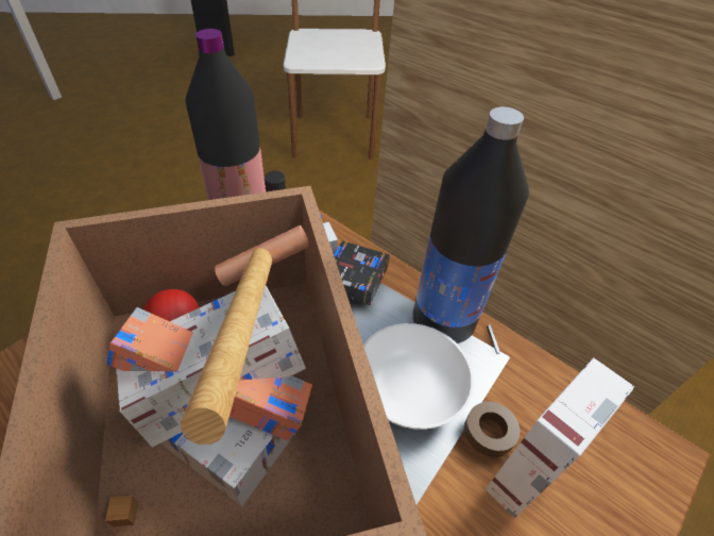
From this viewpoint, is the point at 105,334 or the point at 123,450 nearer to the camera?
the point at 123,450

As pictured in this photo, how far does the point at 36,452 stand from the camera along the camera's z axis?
376mm

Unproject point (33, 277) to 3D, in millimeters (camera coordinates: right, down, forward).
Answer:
(-1251, 35, 1757)

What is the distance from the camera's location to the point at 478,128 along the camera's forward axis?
0.91m

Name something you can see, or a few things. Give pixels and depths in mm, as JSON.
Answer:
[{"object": "bowl", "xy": [420, 374], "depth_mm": 605}, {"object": "box", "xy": [360, 270], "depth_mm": 686}, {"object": "bottle", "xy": [223, 122], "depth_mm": 584}]

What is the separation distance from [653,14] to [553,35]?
131mm

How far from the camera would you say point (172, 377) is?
0.42 meters

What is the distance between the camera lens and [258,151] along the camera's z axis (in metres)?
0.66

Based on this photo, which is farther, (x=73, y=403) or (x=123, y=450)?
(x=123, y=450)

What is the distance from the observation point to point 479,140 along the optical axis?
46.5cm

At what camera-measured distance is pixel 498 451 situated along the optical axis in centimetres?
53.3

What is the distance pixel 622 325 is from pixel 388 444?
2.458ft

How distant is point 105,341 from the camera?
589 millimetres

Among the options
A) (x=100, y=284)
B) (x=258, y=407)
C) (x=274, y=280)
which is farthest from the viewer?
(x=274, y=280)

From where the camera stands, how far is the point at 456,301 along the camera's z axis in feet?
1.89

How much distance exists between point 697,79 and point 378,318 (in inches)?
20.71

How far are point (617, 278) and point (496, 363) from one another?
0.41 m

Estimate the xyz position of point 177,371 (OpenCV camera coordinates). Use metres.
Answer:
(-0.166, 0.096, 0.429)
